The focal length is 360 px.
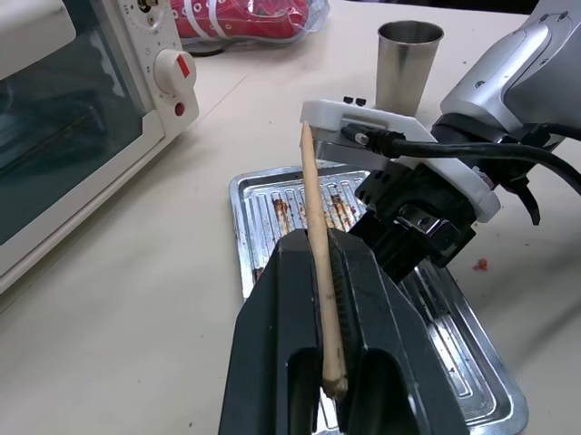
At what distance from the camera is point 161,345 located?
222mm

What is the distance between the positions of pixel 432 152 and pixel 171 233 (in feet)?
0.692

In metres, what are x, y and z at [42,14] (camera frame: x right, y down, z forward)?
(-0.120, -0.101, 0.173)

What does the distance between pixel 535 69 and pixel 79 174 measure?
0.292 m

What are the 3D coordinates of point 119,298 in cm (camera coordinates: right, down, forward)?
(-11.8, 5.5, 24.9)

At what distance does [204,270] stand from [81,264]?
9.9 centimetres

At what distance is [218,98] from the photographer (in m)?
0.438

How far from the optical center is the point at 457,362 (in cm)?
19.8

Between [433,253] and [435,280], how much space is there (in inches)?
2.19

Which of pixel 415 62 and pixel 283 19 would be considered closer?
pixel 415 62

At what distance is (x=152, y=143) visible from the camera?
0.309 m

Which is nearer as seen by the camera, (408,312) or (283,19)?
(408,312)

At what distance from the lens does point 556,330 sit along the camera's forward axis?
21.2 centimetres

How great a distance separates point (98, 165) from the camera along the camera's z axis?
0.269 metres

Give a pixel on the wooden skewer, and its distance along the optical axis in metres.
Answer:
(312,201), 0.104 metres

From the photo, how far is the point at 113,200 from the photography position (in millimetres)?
318

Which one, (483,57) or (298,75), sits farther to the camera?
(298,75)

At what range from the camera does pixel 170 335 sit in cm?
22.6
